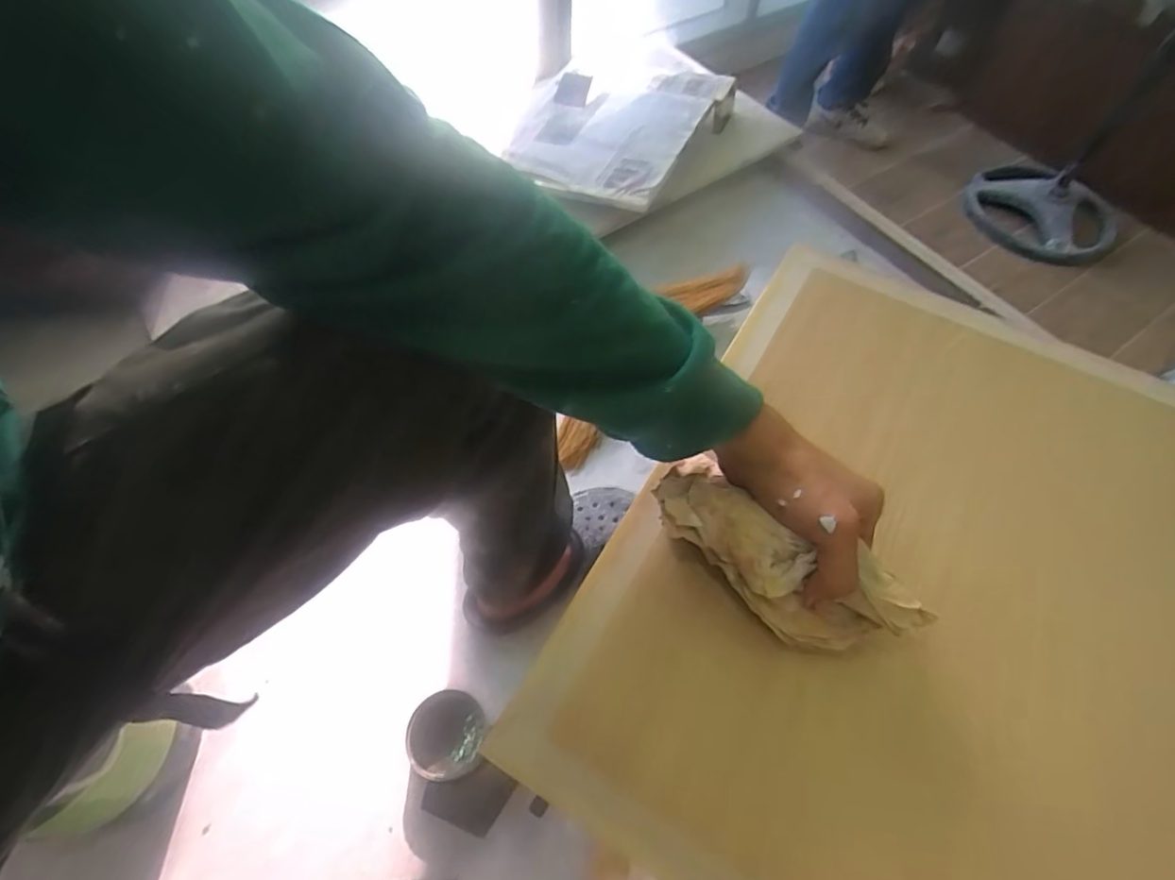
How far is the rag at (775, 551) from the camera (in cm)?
37.0
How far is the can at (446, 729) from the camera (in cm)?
64.3
